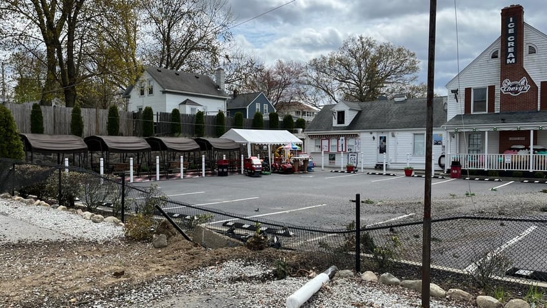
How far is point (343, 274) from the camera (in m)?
5.148
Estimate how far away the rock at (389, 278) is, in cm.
484.0
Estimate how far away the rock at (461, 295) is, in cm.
433.2
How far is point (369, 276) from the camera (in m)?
5.000
